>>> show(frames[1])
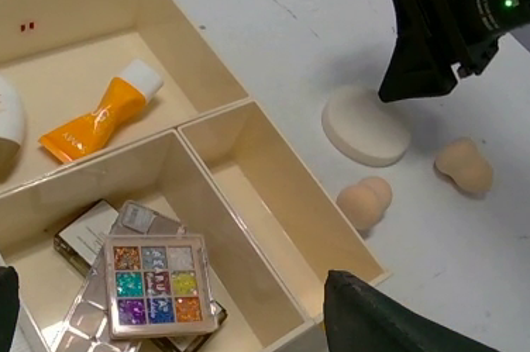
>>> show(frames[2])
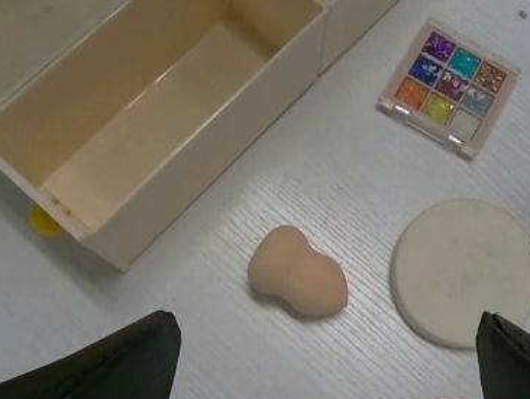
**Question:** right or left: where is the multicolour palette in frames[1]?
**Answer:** left

